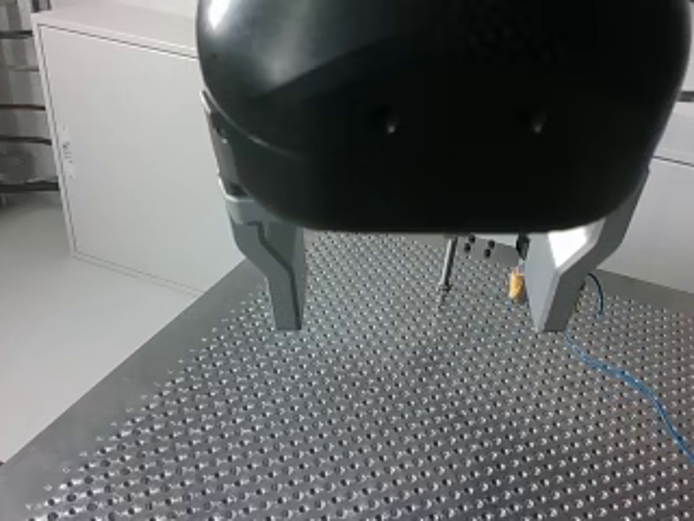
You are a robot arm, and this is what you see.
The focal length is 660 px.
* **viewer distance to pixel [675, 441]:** 0.64 m
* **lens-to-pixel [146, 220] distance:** 1.89 m
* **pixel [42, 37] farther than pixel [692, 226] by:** 0.39 m
